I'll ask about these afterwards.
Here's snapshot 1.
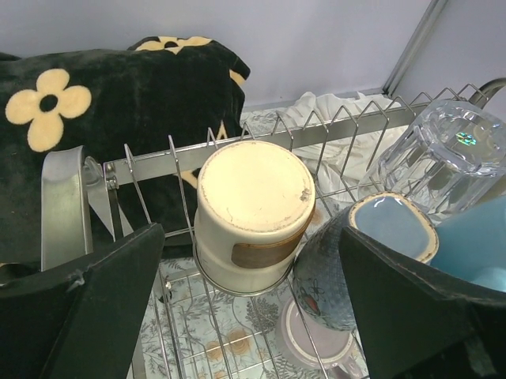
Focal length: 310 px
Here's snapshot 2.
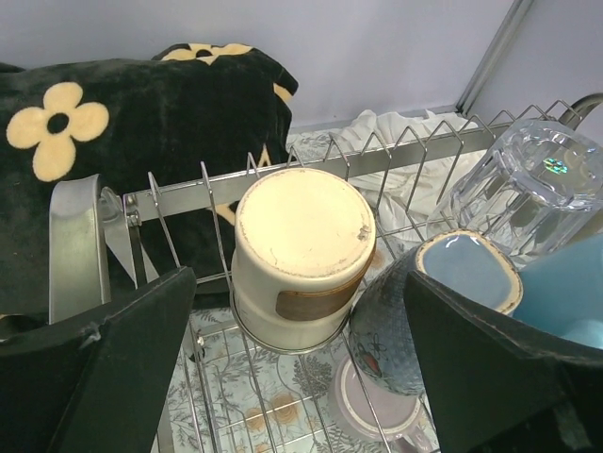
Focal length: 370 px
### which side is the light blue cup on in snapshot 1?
right

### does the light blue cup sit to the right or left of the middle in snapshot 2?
right

